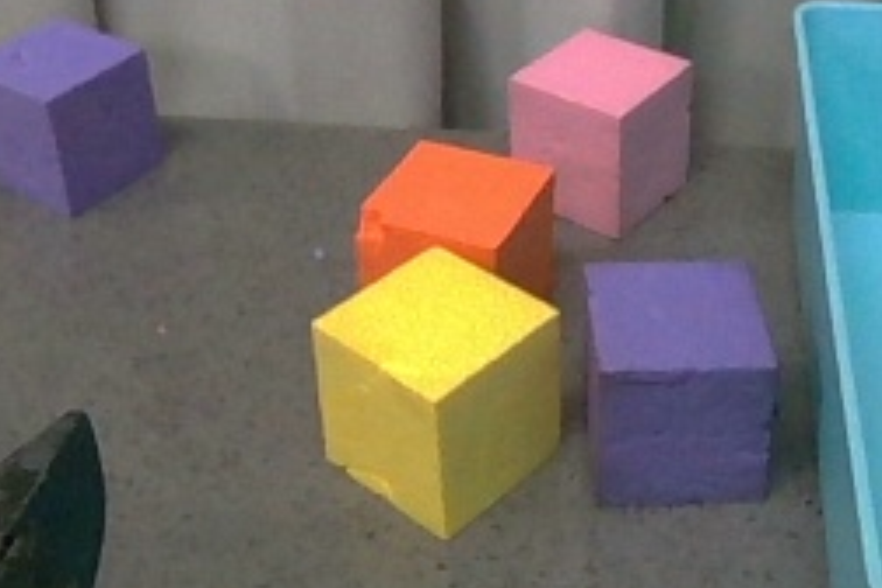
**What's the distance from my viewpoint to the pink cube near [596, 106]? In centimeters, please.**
The pink cube near [596, 106] sits about 60.0 cm away.

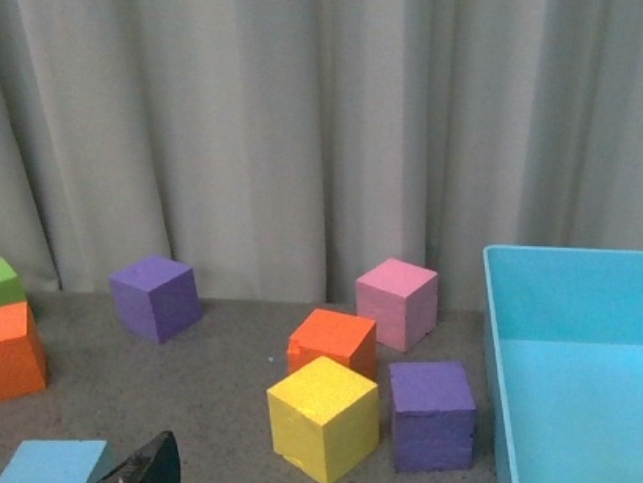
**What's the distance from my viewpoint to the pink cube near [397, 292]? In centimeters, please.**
The pink cube near [397, 292] sits about 59.7 cm away.

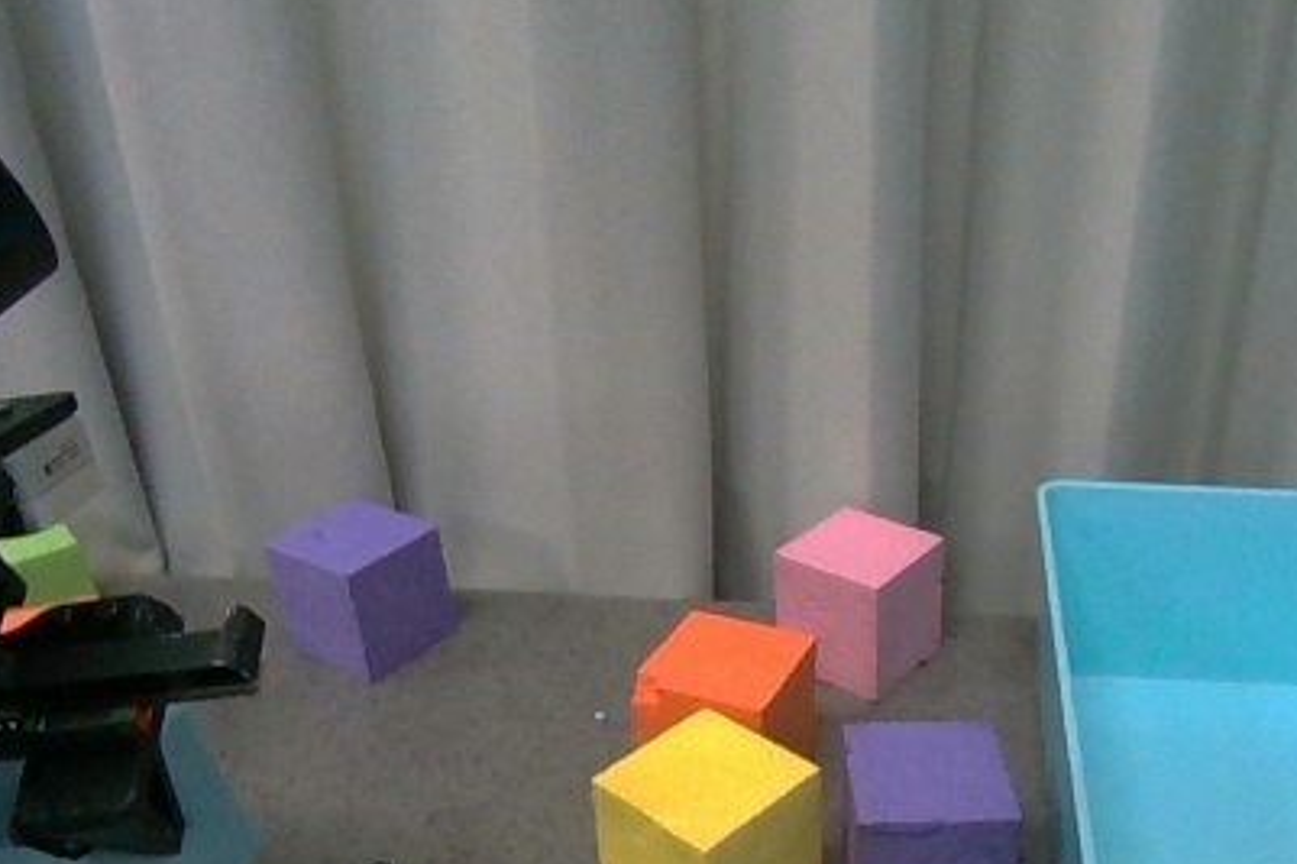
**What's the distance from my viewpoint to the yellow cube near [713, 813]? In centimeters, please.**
The yellow cube near [713, 813] sits about 44.6 cm away.

